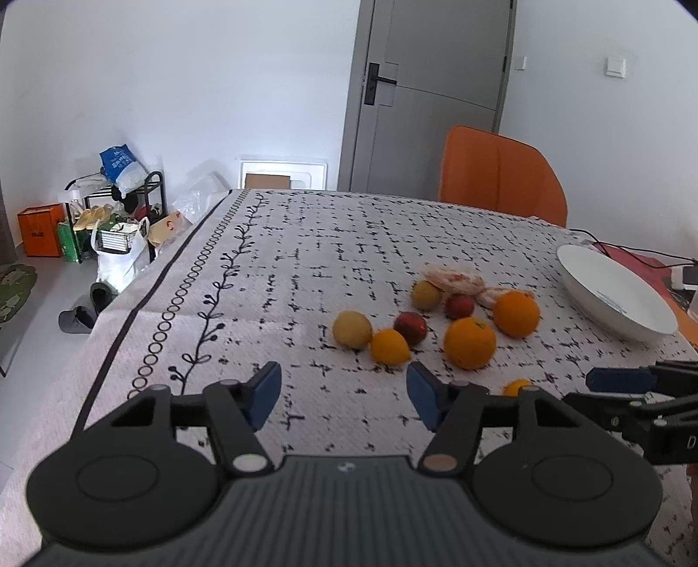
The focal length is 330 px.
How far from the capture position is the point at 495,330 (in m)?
0.25

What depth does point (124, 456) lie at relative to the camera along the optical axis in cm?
5.2

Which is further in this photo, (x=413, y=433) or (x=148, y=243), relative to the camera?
(x=148, y=243)

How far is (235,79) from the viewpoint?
1.28 metres

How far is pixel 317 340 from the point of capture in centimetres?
21.5

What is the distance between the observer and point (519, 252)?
1.284 ft

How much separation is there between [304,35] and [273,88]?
31.5 cm

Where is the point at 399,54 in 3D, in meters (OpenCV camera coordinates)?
(0.257, -1.167, 1.265)

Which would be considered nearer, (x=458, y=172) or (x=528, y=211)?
(x=458, y=172)

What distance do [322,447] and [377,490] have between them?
0.11m

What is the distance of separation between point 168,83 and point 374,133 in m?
1.12

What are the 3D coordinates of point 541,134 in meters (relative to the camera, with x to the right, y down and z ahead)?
(0.880, -0.717, 1.154)

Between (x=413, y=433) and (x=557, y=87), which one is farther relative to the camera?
(x=557, y=87)

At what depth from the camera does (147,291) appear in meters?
0.24

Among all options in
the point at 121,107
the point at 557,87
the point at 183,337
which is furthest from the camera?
the point at 121,107

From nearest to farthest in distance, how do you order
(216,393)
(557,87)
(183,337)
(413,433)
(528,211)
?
(216,393), (413,433), (183,337), (528,211), (557,87)

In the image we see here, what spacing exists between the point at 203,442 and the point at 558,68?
5.392ft

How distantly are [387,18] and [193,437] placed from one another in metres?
1.75

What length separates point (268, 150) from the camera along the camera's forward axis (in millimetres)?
1494

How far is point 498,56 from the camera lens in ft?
4.11

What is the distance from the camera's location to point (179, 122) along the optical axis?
4.436 feet

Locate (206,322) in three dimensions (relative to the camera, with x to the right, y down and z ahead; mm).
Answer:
(-100, 21, 214)

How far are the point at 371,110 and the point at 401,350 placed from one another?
154.1cm
